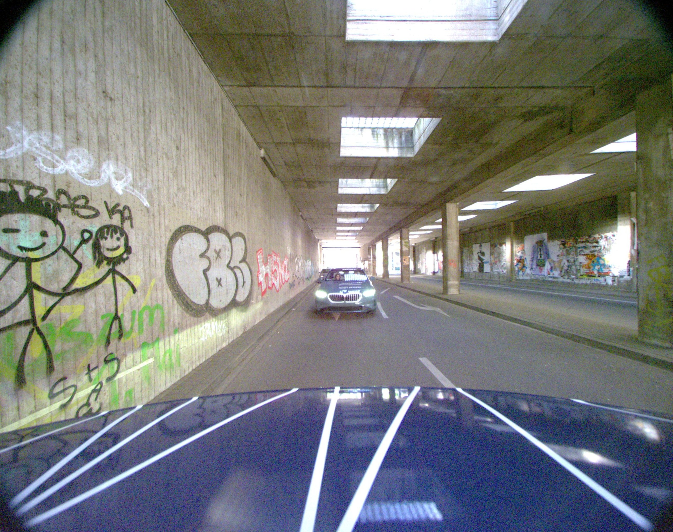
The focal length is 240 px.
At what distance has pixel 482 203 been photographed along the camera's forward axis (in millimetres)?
12670

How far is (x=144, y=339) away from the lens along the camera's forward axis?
8.57 ft

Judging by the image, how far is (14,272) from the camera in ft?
5.12

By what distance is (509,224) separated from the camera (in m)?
17.7

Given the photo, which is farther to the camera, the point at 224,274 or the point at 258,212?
the point at 258,212

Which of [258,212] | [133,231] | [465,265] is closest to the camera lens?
[133,231]

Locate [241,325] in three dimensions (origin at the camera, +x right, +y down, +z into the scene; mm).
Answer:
(-2154, 1256, 5257)

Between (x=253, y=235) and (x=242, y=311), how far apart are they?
2048mm

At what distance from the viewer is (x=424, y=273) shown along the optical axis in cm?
3560

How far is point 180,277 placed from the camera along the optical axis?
10.7ft

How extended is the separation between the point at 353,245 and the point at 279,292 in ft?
107

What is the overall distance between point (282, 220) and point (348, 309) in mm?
5128

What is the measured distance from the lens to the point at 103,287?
2.19 metres

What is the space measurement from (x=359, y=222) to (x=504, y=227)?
1144 centimetres

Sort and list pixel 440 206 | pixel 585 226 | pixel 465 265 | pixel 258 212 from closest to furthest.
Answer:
pixel 258 212 < pixel 440 206 < pixel 585 226 < pixel 465 265

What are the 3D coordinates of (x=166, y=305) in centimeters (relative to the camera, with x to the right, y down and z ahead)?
(-216, 46, 298)

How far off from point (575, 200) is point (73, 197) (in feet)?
62.0

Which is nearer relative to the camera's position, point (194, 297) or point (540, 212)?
point (194, 297)

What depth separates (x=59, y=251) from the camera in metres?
1.83

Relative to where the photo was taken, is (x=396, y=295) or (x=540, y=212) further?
(x=540, y=212)

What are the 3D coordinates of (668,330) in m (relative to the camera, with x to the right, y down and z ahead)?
(4.94, 0.92, 3.53)

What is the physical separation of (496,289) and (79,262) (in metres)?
17.1

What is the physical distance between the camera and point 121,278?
2.36m
